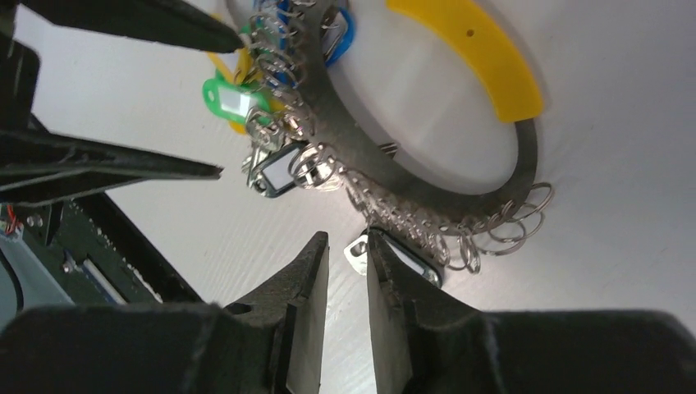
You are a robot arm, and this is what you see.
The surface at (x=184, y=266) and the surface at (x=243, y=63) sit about 16.8cm from each other.
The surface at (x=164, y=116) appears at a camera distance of 23.5cm.
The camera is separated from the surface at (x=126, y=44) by 23.3cm.
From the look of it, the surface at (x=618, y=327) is 3.3cm from the camera.
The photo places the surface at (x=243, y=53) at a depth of 18.0cm.
